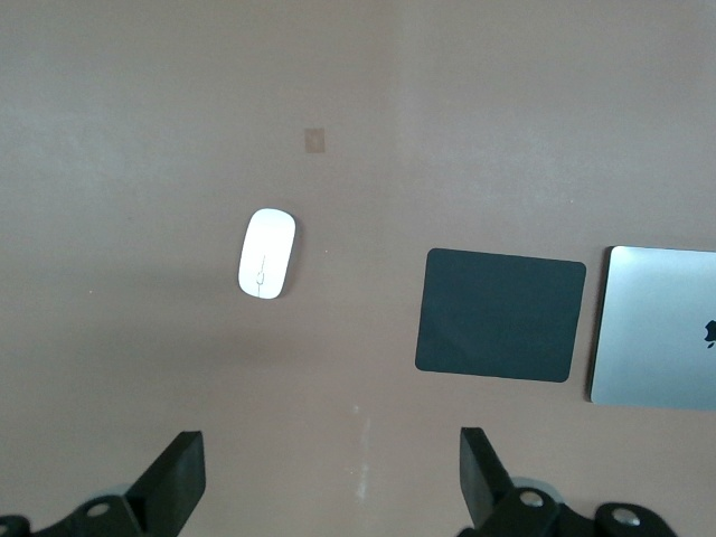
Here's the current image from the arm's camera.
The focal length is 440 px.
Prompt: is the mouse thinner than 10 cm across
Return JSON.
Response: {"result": true}

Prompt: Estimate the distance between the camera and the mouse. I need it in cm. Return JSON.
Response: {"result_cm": 53.3}

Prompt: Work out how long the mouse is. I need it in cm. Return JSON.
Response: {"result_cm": 11.1}

